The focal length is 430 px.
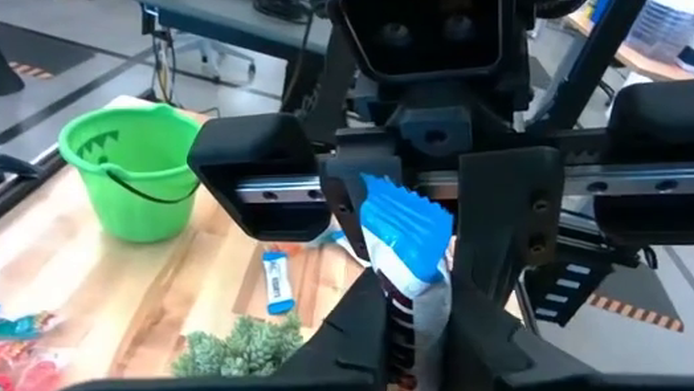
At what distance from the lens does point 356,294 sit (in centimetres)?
8.8

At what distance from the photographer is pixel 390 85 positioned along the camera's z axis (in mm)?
143

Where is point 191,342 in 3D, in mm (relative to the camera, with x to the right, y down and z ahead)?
(-130, 124, 362)

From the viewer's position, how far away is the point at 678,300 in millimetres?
2181

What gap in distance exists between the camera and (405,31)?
12.4cm

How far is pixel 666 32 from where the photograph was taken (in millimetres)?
1967

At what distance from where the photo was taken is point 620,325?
191.4cm

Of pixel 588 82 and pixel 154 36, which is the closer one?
pixel 588 82

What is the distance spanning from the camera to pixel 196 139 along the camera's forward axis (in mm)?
166

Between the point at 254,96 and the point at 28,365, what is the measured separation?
2731mm

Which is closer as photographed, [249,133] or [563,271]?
[249,133]

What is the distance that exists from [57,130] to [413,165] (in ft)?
8.265

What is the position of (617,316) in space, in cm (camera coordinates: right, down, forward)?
(130.6, 58.1, 196.3)

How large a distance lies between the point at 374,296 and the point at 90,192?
53.6 centimetres

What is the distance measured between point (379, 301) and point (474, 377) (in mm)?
23

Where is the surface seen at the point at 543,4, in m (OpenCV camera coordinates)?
(0.058, -0.056, 0.125)

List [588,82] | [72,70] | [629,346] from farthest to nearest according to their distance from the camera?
[72,70] > [629,346] > [588,82]

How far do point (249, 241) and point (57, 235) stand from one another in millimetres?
237

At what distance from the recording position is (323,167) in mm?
139

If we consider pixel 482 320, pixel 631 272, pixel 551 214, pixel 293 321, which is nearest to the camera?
pixel 482 320

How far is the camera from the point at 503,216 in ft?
0.405

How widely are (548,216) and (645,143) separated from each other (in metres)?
0.036
